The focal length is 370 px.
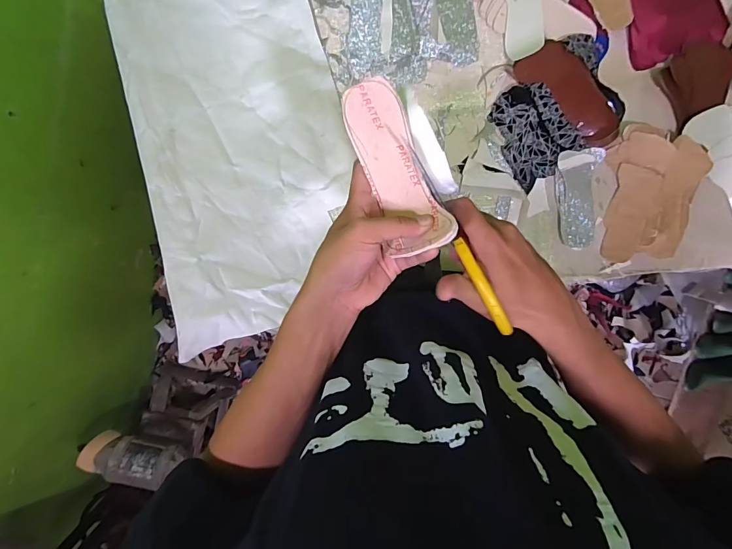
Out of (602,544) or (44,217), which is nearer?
(602,544)

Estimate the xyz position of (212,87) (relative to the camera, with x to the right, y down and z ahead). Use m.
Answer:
(-0.264, -0.321, 0.641)

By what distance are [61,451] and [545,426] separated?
1321 mm

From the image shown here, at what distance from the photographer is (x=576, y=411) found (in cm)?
29.8

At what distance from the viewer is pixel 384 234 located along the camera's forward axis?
29.9cm

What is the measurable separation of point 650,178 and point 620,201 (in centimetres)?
5.4

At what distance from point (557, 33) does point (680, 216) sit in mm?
369

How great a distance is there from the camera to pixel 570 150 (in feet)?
2.084

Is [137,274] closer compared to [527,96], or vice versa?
[527,96]

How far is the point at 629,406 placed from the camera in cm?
35.4

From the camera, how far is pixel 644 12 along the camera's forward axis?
589 mm

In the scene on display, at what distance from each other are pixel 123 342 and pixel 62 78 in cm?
81.2

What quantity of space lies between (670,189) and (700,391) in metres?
1.009

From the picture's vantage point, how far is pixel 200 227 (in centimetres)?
68.3

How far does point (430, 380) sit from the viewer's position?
0.995 feet

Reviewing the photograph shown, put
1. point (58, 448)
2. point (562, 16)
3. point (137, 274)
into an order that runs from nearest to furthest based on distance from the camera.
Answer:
1. point (562, 16)
2. point (58, 448)
3. point (137, 274)

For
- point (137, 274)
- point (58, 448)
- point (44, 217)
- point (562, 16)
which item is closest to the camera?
point (562, 16)

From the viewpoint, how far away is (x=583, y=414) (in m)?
0.295

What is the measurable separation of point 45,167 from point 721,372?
1.947 meters

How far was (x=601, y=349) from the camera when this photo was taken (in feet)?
1.150

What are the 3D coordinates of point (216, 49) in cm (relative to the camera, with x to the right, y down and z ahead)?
(-25.1, -37.9, 62.9)

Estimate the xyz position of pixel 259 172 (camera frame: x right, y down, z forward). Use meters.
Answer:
(-0.191, -0.182, 0.671)

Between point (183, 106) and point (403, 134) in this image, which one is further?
point (183, 106)
